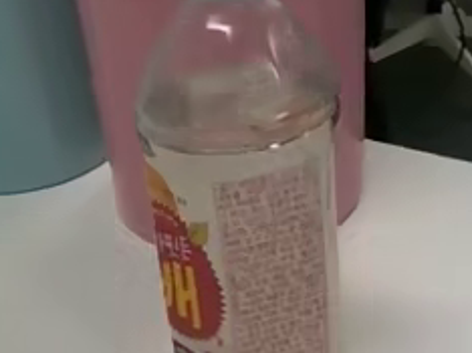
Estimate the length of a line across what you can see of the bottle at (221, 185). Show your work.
True size: about 6.2 cm
Endpoints: (147, 187), (333, 182)
Size in pixels = sqrt((333 - 147)^2 + (187 - 182)^2) = 186 px
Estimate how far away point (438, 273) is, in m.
0.389
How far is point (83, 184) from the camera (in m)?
0.503
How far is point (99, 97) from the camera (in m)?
0.418
